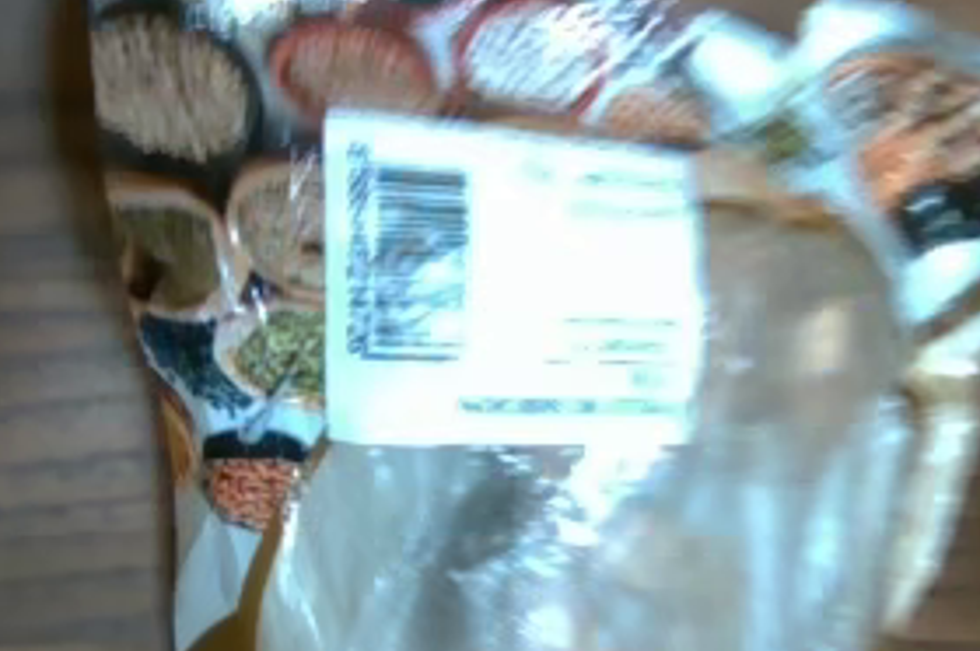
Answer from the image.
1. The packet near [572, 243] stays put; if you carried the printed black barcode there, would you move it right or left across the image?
Right.
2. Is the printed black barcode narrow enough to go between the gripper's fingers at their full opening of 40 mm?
Yes.
